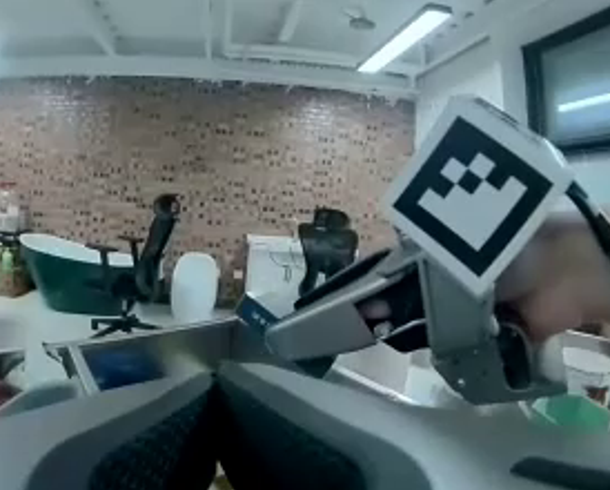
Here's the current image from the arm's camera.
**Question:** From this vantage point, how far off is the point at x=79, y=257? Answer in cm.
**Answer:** 254.1

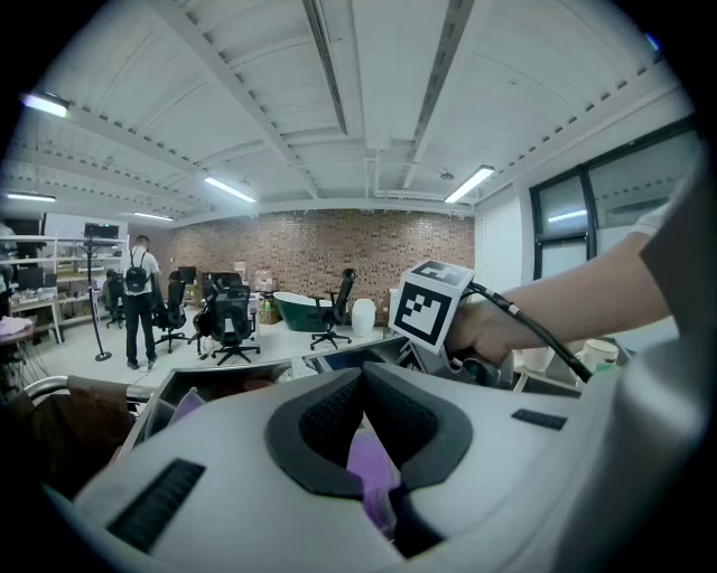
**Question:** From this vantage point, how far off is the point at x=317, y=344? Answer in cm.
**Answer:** 258.3

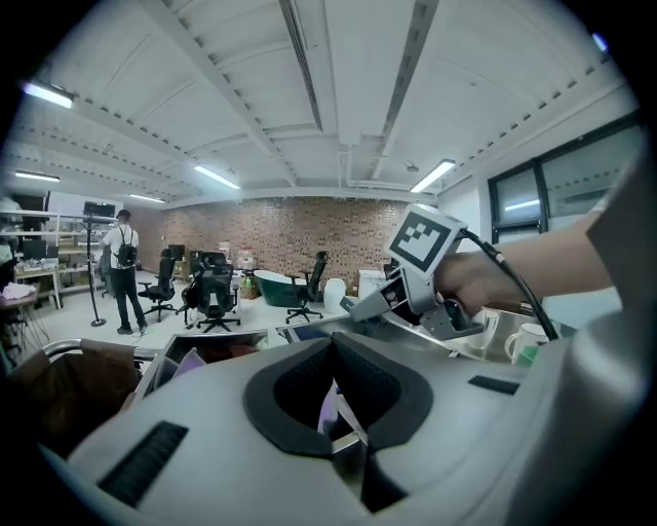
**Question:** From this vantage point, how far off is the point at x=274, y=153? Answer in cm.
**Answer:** 217.5

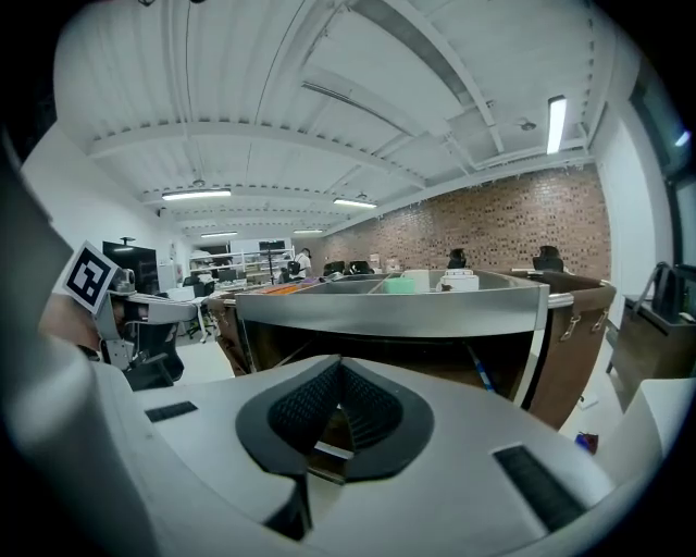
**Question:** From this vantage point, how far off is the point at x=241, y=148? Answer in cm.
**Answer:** 175.3

